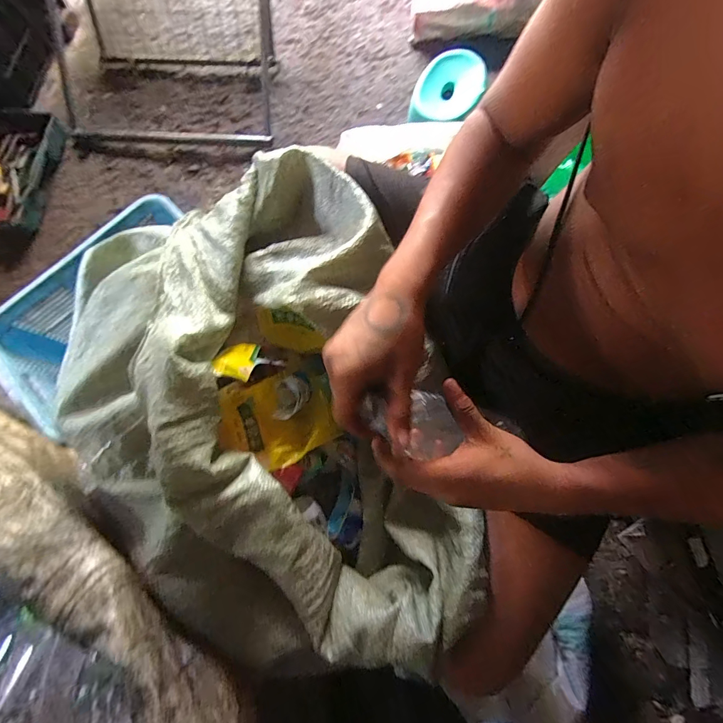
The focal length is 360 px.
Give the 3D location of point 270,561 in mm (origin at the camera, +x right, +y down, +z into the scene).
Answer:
(-114, 252, 461)

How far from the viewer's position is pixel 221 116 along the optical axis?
1232 millimetres

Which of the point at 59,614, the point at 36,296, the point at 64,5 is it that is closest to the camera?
the point at 59,614

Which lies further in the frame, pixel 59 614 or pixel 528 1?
pixel 528 1

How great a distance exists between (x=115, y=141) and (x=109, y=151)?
45 mm

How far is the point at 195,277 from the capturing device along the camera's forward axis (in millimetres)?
495

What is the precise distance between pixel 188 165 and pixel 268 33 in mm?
578

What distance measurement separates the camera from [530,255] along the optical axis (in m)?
0.426

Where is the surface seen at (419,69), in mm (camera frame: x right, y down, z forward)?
(197, -996, 1242)

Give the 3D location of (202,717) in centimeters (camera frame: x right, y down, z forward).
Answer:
(-18.0, 40.2, 41.2)

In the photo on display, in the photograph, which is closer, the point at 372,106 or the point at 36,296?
the point at 36,296

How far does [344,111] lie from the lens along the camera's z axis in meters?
1.229

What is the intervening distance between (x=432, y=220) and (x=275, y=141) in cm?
115.0

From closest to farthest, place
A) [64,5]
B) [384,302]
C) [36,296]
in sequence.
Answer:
[384,302] → [36,296] → [64,5]

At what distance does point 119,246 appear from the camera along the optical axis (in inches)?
22.29

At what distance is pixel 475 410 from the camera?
0.328 m

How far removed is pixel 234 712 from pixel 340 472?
1.018 ft

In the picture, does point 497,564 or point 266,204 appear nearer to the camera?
point 497,564

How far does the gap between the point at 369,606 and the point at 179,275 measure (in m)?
0.493

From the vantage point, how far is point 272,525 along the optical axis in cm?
44.4

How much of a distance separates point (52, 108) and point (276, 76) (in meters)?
0.777

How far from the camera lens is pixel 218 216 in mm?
520

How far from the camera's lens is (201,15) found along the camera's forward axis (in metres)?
1.315
